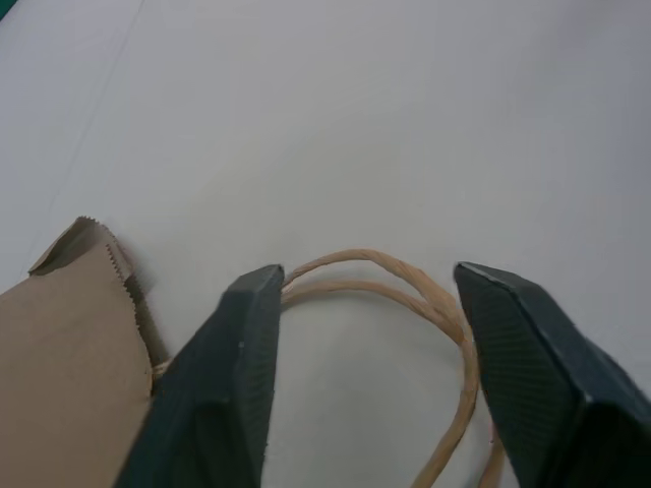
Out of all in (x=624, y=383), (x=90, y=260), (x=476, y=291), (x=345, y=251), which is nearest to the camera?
(x=624, y=383)

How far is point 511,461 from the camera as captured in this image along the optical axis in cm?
7.4

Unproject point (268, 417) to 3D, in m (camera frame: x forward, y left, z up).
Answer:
(0.076, 0.011, -0.032)

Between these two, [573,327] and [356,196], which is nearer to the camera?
[573,327]

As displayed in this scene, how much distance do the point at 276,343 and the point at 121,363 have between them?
0.315 ft

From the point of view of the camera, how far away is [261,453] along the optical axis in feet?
0.232

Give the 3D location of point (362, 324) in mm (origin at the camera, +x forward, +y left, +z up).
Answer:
(120, -11, -23)

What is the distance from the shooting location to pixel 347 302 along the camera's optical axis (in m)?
0.126

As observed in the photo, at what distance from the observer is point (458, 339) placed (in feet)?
0.340

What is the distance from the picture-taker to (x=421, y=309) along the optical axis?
113 mm

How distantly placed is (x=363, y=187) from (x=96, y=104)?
0.222 metres

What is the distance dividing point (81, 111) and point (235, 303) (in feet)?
0.884

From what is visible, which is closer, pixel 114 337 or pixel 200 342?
pixel 200 342

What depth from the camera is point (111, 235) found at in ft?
0.621

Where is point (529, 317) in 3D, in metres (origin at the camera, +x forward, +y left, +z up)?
(0.067, -0.035, -0.012)

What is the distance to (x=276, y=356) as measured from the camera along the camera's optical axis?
0.283ft

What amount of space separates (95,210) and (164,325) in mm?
93

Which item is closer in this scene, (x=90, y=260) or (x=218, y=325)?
(x=218, y=325)

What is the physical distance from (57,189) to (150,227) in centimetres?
9.7

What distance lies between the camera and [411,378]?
10.4cm

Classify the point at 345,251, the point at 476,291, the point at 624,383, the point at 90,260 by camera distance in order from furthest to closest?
the point at 90,260 > the point at 345,251 > the point at 476,291 > the point at 624,383

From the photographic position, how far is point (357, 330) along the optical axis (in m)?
0.119

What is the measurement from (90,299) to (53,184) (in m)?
0.114
